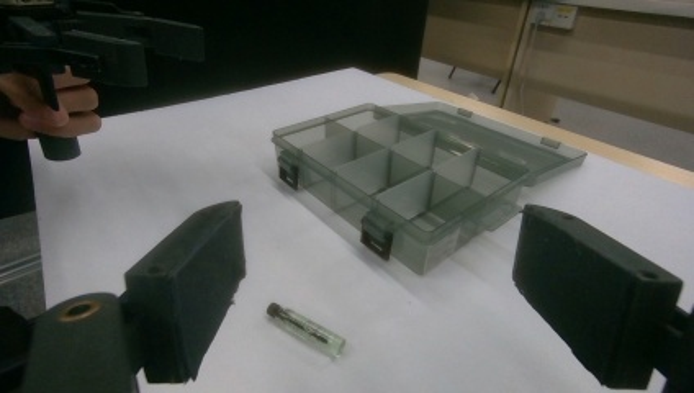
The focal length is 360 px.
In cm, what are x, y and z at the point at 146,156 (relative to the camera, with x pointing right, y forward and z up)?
(-21.9, 38.7, 4.4)

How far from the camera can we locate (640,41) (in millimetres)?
1257

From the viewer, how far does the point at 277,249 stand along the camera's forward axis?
26.8 centimetres

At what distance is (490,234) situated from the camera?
0.29m

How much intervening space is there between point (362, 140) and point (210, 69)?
29.02 inches

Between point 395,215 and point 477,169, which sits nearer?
point 395,215

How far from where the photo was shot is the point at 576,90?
1489mm

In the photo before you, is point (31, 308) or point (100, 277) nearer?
point (100, 277)

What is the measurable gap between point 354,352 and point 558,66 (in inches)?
67.64

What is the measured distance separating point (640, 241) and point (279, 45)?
3.175 ft

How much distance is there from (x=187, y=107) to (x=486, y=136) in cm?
40.6

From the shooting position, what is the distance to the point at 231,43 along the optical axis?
92.3 cm

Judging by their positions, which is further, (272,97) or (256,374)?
(272,97)

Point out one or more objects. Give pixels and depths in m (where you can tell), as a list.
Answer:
- box (410, 172)
- vial (305, 328): 0.208 m

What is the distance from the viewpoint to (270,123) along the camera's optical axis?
465 millimetres

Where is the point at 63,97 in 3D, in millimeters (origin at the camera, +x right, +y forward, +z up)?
(-196, 244, 68)

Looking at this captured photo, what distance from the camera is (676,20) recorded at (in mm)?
1164

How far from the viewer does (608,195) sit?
340mm
